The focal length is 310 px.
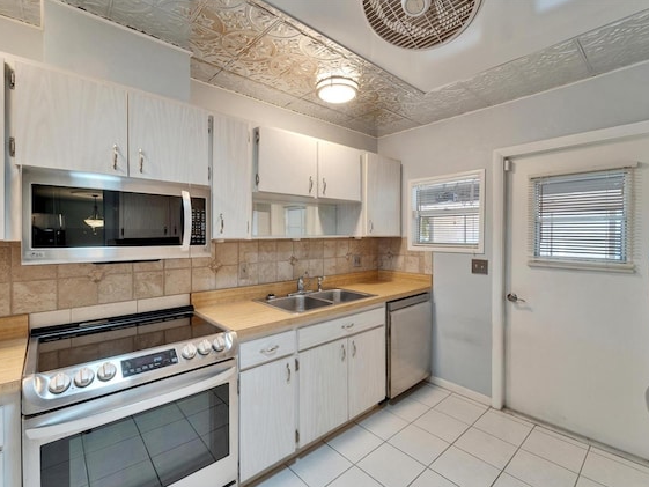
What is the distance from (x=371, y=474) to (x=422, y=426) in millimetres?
649

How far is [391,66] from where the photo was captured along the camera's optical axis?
1.89m

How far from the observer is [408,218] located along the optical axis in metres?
3.08

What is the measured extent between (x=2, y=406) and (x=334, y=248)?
236 centimetres

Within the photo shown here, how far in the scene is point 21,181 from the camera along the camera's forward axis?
1305 mm

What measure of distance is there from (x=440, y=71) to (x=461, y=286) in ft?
5.69

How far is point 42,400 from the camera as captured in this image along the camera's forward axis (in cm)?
112

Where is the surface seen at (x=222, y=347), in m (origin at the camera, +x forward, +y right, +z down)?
(1.57, -0.52, 0.53)

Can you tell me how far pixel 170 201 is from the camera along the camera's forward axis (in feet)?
5.57

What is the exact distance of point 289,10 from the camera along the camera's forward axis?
4.69 feet

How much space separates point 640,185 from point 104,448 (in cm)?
317

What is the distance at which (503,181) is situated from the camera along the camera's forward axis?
8.11 feet

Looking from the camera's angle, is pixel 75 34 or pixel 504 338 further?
pixel 504 338

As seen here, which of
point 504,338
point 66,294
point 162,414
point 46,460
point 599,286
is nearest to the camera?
point 46,460

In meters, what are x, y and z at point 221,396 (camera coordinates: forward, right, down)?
(1.58, -0.53, 0.79)

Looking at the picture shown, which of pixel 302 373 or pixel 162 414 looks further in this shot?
pixel 302 373

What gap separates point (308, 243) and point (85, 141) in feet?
5.69

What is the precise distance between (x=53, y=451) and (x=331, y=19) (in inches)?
85.2

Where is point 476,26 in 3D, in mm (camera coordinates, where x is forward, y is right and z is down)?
(1489, 739, -1059)

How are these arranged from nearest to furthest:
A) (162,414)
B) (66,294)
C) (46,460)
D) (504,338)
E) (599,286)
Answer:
(46,460)
(162,414)
(66,294)
(599,286)
(504,338)

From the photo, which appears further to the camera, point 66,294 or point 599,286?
point 599,286

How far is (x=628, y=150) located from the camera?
1934mm

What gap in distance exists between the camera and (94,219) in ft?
4.80
